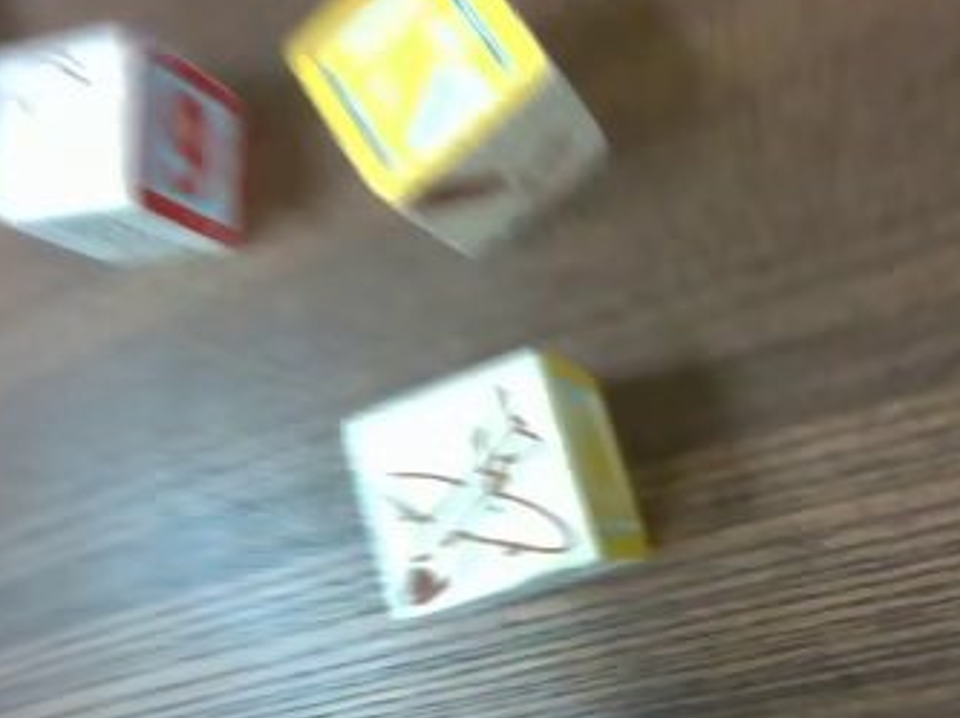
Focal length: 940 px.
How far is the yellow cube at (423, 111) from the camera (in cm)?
13.1
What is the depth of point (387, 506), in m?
0.130
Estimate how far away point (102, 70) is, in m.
0.153
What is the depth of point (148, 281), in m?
0.185
